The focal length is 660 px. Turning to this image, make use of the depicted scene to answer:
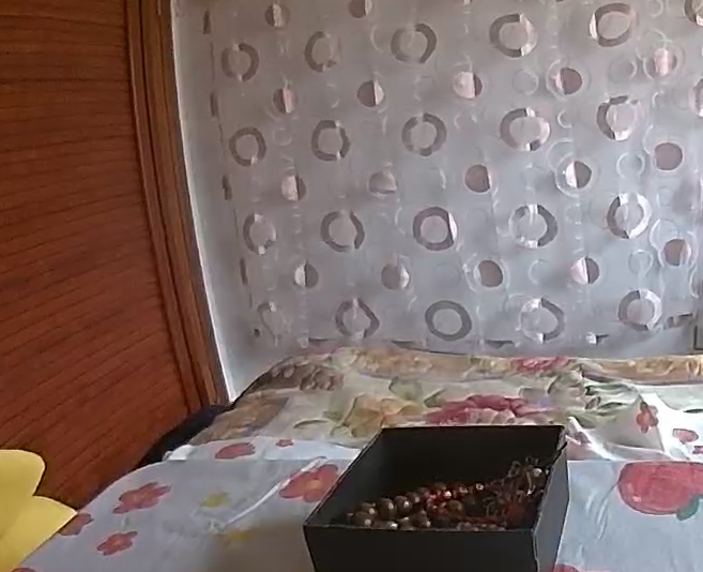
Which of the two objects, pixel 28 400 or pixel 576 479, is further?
pixel 28 400

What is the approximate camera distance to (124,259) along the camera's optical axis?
52.93 inches

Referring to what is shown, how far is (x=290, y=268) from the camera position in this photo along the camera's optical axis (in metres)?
2.435

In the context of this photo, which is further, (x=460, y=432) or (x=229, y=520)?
(x=229, y=520)

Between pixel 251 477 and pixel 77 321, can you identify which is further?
pixel 77 321

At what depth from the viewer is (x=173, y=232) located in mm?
1505

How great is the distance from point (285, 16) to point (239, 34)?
186mm

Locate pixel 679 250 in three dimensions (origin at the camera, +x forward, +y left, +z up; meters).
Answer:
(1.961, -1.042, 0.155)

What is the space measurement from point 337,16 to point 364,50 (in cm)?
17.0

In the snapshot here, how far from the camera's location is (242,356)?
2.576 meters

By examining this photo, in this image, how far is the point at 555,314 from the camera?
7.034 feet

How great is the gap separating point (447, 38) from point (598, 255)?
889 mm

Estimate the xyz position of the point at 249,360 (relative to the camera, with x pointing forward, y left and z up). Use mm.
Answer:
(2564, 399, -274)

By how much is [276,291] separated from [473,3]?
122.5cm

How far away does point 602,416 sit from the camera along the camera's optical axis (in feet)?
3.710

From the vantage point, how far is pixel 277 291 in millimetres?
2469

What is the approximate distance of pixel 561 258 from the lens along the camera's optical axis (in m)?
2.105
